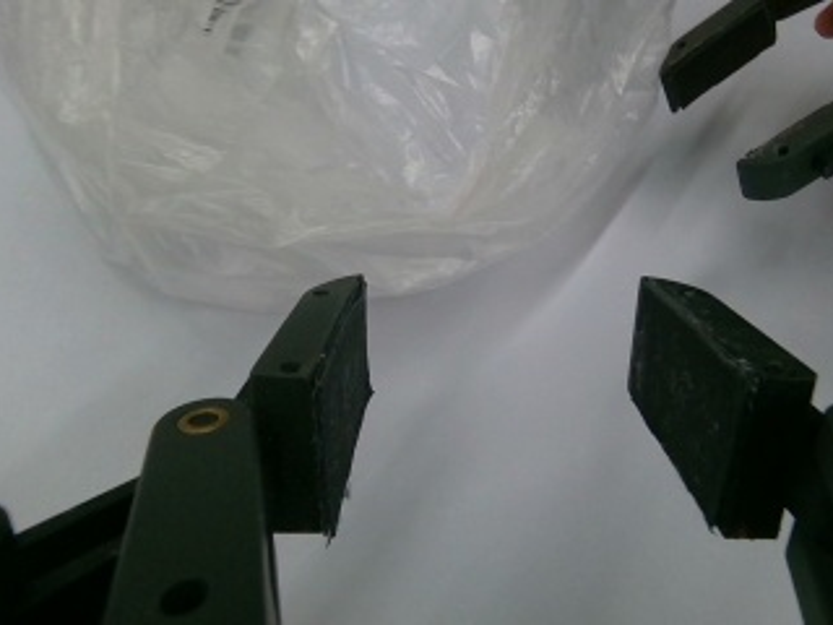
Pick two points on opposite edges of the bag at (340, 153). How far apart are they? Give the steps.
Physical size ~ 21.2 cm
Endpoints: (45, 153), (639, 153)
Size in pixels = 639 - 45 = 594 px
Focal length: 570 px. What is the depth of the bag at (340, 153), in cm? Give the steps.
Depth = focal length * physical size / size in pixels = 570 * 21.2 / 594 = 20.3 cm
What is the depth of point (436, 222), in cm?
19.2
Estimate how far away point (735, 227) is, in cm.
21.9
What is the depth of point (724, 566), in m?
0.162
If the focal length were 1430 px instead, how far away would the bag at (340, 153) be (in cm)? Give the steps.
Depth = focal length * physical size / size in pixels = 1430 * 21.2 / 594 = 51.0 cm
